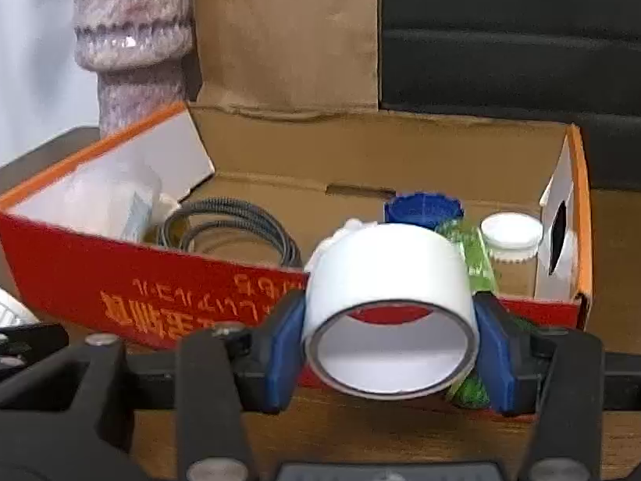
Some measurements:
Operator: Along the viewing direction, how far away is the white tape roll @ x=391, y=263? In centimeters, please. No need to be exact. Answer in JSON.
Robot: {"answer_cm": 13}
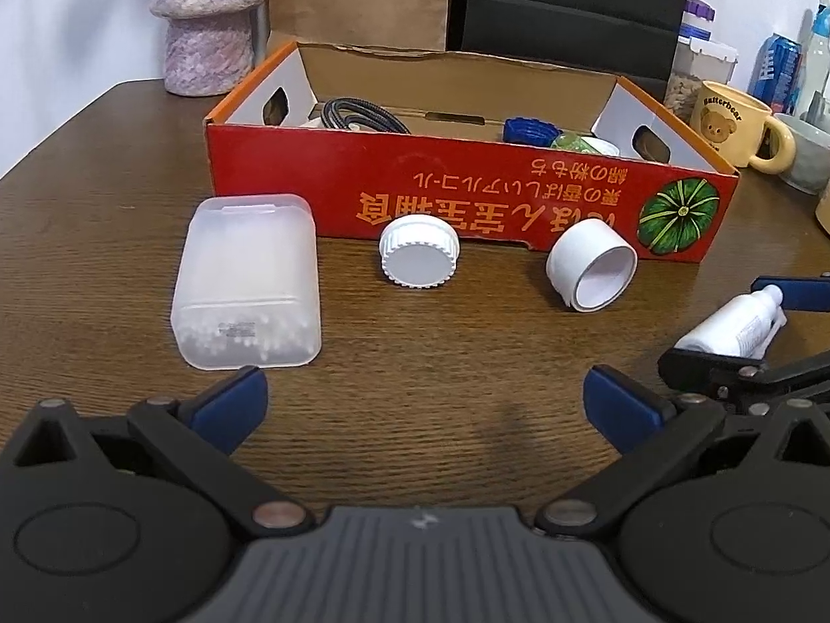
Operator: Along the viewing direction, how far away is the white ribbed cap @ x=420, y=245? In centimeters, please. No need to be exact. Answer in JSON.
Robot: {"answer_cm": 24}
